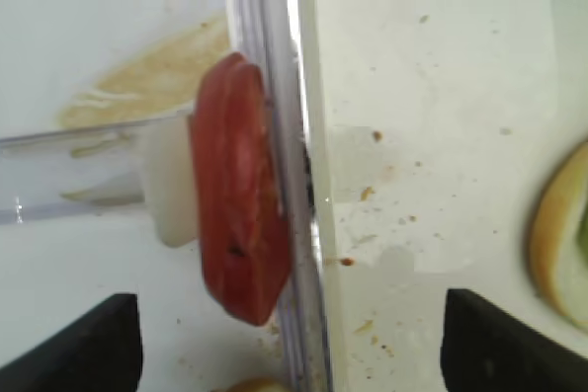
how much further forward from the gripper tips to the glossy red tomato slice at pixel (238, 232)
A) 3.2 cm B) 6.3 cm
A) 3.2 cm
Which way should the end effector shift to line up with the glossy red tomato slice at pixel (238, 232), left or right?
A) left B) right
A) left
